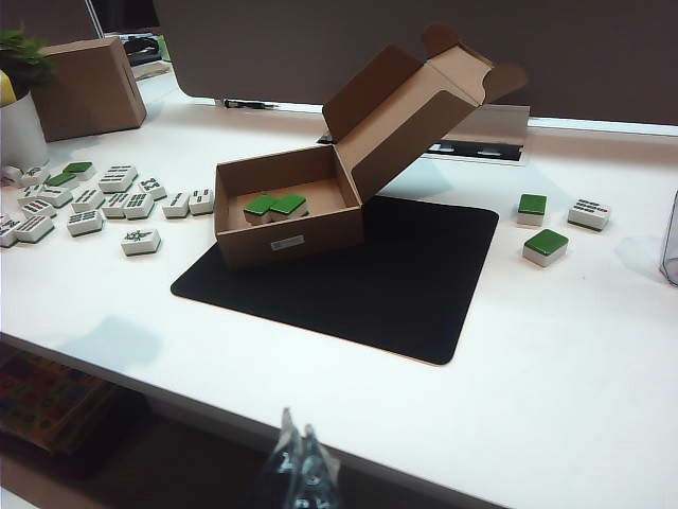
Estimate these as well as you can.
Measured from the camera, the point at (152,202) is 784 mm away.
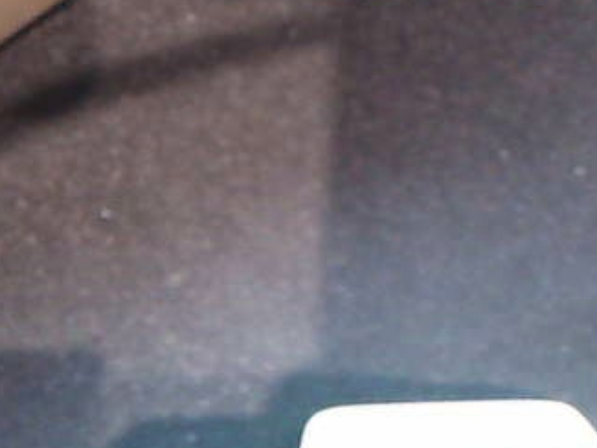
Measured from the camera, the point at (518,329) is 100 mm away.
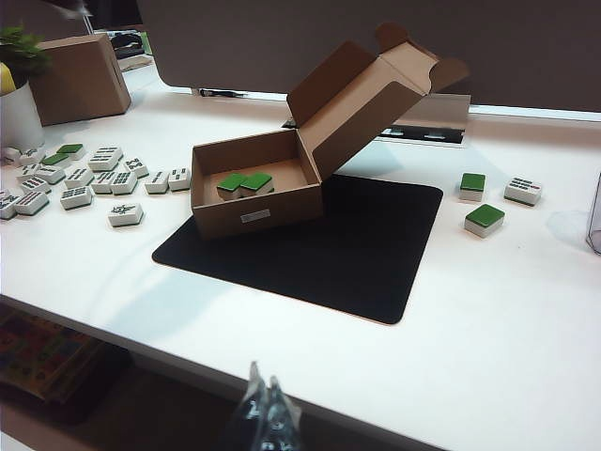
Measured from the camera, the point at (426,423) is 391 mm away.
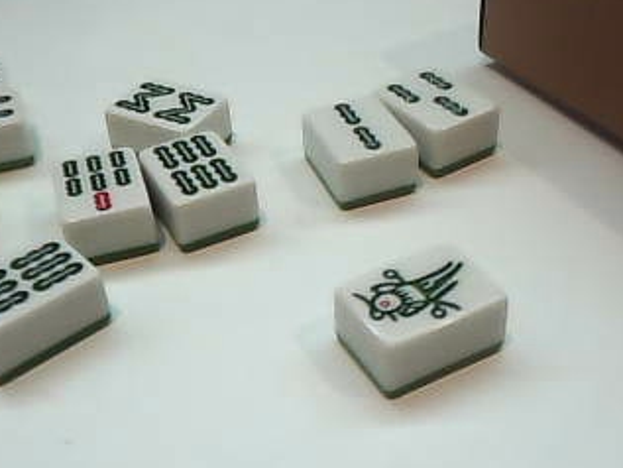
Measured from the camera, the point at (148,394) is 272 mm away.
